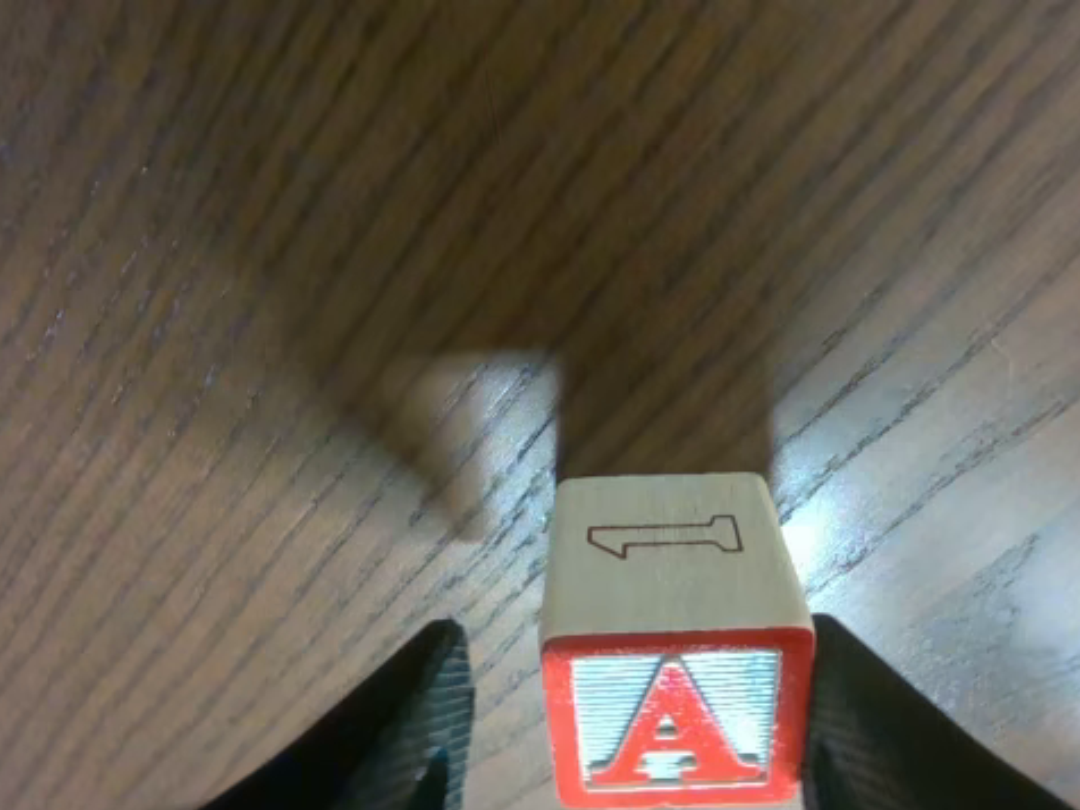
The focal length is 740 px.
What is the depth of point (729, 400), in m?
0.10
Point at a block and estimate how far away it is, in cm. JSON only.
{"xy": [677, 636], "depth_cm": 7.7}
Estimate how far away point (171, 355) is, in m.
0.09
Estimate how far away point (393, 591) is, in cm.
11.0
